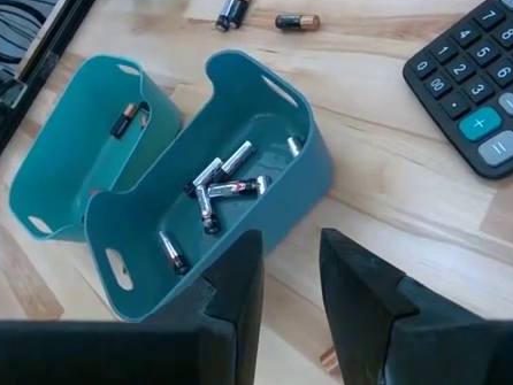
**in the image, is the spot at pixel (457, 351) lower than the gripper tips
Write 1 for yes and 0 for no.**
1.

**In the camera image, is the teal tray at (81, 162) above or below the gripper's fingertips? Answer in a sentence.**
The teal tray at (81, 162) appears above the gripper's fingertips in the camera image.

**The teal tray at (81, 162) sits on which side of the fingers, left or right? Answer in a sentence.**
The teal tray at (81, 162) lies to the gripper's left.

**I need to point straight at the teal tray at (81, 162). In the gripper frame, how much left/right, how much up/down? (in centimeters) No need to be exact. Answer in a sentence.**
The sideways and vertical offset from the gripper's axis to the teal tray at (81, 162) is 23 centimeters to the left and 8 centimeters down.

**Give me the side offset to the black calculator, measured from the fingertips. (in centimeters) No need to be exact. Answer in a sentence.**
The off-center distance of the black calculator from the gripper centerline is 15 centimeters to the right.

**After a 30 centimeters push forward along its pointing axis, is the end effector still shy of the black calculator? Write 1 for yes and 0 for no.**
0

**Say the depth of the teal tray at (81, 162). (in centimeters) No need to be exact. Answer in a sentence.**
The teal tray at (81, 162) sits 47 centimeters from the camera.

